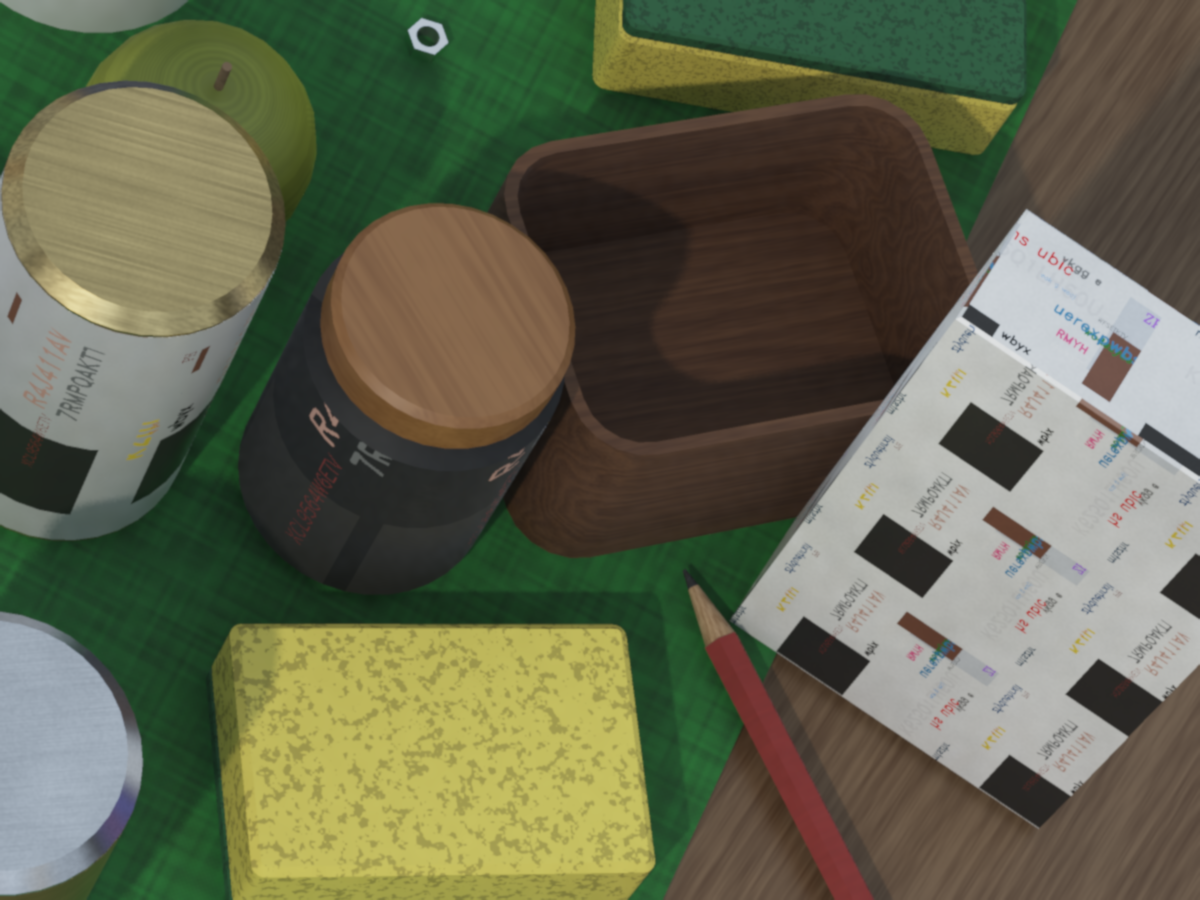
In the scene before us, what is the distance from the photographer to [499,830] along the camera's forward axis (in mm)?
1203

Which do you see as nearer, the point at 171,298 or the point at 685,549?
the point at 171,298

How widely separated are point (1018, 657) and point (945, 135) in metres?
0.187

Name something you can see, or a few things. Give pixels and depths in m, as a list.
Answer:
- jar [407,399]: 1.168 m
- nut [427,31]: 1.329 m

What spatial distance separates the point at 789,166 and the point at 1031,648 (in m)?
0.162

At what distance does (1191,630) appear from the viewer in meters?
1.176

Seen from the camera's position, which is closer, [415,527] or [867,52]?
[415,527]

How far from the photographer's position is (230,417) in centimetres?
126.6

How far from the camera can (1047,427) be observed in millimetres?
1144

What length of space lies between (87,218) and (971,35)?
298 millimetres

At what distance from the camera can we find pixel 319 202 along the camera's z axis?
1.300 metres

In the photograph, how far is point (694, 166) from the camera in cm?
128.8

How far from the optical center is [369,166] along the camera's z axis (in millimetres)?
1309

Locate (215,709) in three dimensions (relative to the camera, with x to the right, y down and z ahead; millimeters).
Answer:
(-94, 63, 1221)

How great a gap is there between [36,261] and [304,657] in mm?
132

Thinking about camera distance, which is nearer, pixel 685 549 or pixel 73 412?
pixel 73 412

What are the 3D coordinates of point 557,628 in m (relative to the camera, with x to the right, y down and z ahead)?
(-0.010, 0.044, 1.231)

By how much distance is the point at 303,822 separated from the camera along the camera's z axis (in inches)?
46.84
